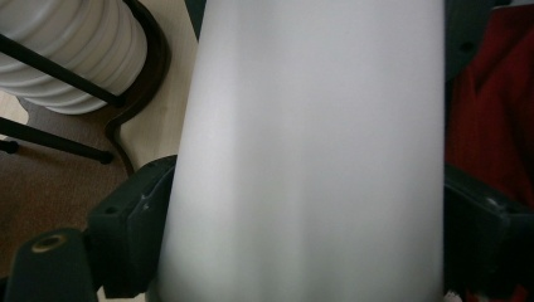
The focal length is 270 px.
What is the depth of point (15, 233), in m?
0.166
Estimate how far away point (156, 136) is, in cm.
18.7
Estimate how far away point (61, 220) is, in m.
0.167
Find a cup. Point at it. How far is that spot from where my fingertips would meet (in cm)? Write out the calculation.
Where the fingertips would meet: at (290, 169), depth ≈ 11.4 cm
Cup: at (309, 151), depth ≈ 5.3 cm
Forward = object depth − fingertip depth = 5.3 − 11.4 = -6.1 cm
Right of the fingertips ≈ -0.2 cm
Down from the fingertips ≈ -0.7 cm
Distance = √(forward² + right² + down²) = √((-6.1)² + (-0.2)² + (-0.7)²) = 6.1 cm
